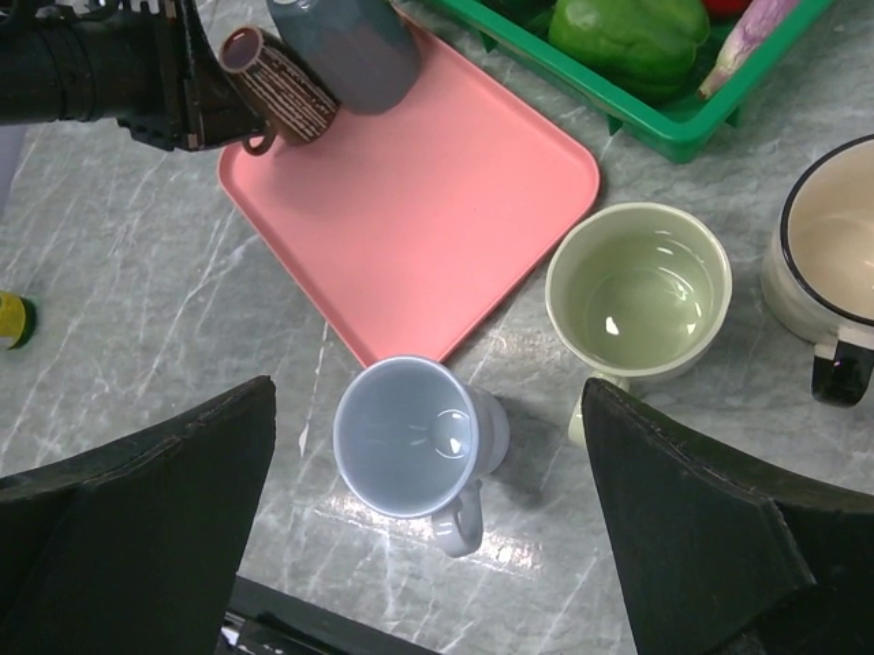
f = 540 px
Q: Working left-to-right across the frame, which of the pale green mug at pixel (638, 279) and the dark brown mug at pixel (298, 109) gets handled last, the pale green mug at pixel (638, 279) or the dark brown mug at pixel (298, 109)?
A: The pale green mug
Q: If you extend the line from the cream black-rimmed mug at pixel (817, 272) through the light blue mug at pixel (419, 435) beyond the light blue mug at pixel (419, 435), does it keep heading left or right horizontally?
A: Left
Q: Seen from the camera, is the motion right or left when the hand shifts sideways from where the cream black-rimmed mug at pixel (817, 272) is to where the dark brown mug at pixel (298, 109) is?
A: Left
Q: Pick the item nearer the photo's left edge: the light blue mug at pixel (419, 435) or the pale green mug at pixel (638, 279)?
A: The light blue mug
